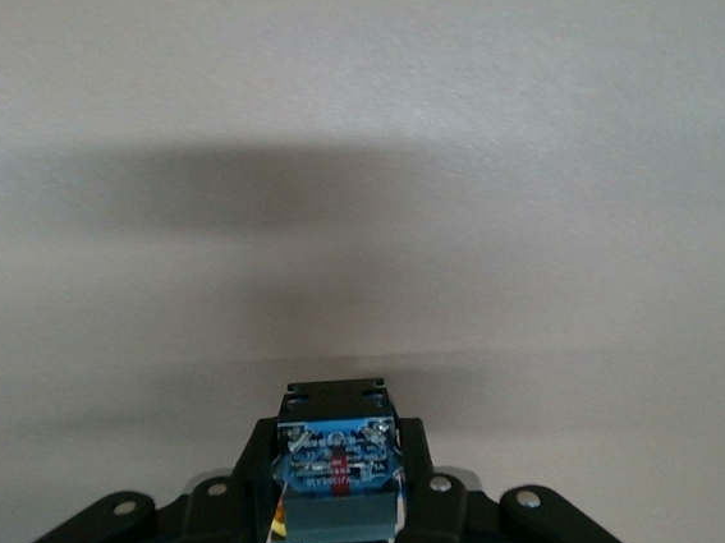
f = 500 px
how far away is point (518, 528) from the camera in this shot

Point (518, 528) sits about 0.101 metres away.

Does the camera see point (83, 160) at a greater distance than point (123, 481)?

No

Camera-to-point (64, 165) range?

Its depth is about 0.167 metres.

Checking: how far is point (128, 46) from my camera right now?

Point (128, 46) sits about 0.158 metres away.

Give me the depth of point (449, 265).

That's 0.177 metres.

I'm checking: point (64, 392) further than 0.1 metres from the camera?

Yes

